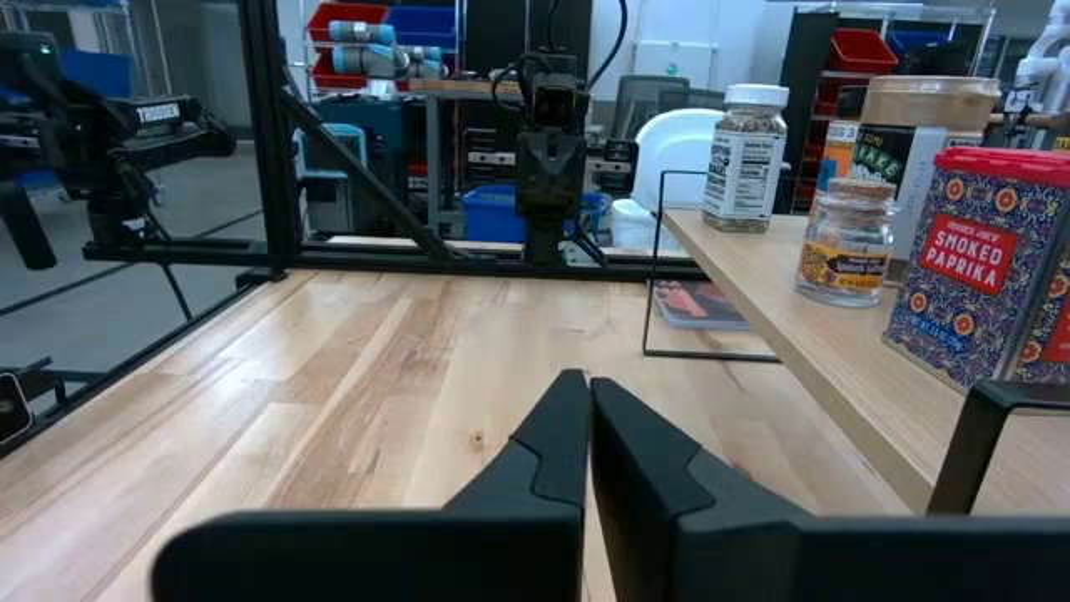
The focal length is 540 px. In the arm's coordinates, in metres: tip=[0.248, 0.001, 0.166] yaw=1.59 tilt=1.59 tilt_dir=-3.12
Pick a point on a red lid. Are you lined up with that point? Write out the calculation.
Red lid: at (1030, 166)
Where the gripper would land, going straight down: below the image
Offset right in the image ≈ 0.144 m
Offset up in the image ≈ 0.078 m
Image right, in the arm's axes = (cos(yaw), sin(yaw)) = (cos(1.59), sin(1.59)) = (-0.019, 1.000)
Image up, in the arm's axes = (-sin(yaw), cos(yaw)) = (-1.000, -0.019)
Move = offset right · image right + offset up · image up = 0.144 · (-0.019, 1.000) + 0.078 · (-1.000, -0.019) = (-0.081, 0.143) m
Target = tip + move = (0.248, 0.001) + (-0.081, 0.143) = (0.167, 0.144) m
Distance to move = √((-0.081)² + 0.143²) = 0.164 m
Lined up (within 0.02 m)? 0.164 ≥ 0.02, so no
